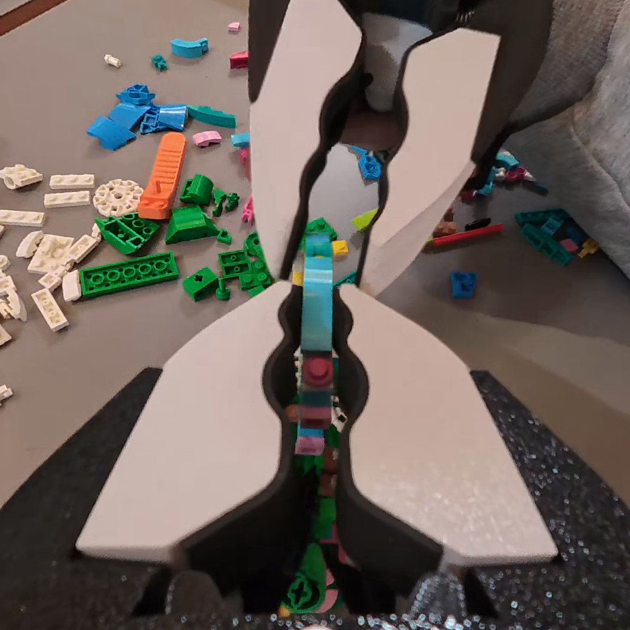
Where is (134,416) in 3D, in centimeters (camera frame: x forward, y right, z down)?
(8.3, -3.2, 1.8)

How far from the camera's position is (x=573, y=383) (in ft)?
0.809

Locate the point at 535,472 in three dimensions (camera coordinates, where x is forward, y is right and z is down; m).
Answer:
(0.074, 0.034, 0.025)

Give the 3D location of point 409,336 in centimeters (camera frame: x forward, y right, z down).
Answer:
(10.5, 2.1, 0.5)

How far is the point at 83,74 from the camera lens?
0.336 metres

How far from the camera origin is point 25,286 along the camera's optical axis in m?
0.246

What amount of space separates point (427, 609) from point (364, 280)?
10.4 cm

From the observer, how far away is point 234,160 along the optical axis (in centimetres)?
30.7

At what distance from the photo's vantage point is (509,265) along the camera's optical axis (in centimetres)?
28.4

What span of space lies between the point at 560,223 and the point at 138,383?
11.09 inches

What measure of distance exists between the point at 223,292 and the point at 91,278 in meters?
0.068

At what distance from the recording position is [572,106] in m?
0.219

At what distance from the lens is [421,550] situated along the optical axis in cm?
6.4

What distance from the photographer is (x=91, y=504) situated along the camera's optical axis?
0.068m

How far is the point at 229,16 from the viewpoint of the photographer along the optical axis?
1.277 ft
